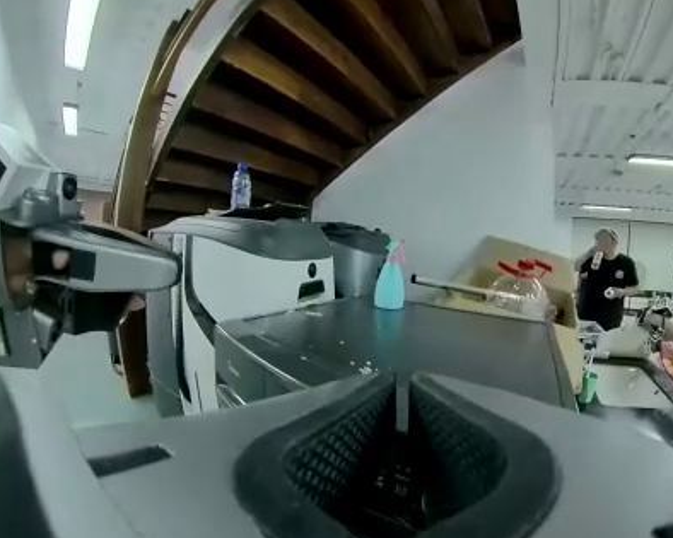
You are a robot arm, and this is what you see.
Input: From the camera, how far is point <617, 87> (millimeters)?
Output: Depth: 1042 mm.
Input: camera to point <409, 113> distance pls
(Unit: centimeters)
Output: 159 cm, roughly.
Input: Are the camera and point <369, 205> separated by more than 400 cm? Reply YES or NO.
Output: NO
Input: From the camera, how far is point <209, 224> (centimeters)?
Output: Roughly 80 cm.
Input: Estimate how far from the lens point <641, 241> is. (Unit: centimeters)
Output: Point <641, 241> sits about 372 cm away.
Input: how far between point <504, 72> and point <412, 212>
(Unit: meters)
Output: About 1.23 m apart.
